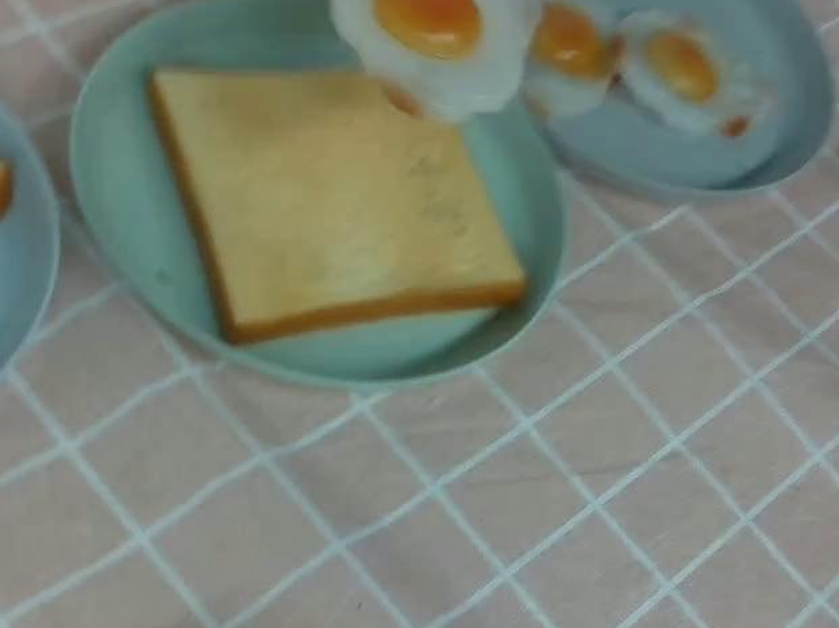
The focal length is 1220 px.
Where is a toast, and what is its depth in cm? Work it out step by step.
Position in the image: (334, 192)
Edges: (186, 209), (473, 167)
Size in the image = sqrt((473 - 186)^2 + (209 - 167)^2) = 290 px
Physical size ≈ 11.5 cm
Distance = focal length * physical size / size in the image = 1220 * 11.5 / 290 = 48.4 cm
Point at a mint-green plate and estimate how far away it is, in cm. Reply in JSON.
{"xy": [243, 30], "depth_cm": 49.6}
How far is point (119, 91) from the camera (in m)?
0.46
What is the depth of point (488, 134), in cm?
51.3
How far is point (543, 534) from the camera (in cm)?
42.8
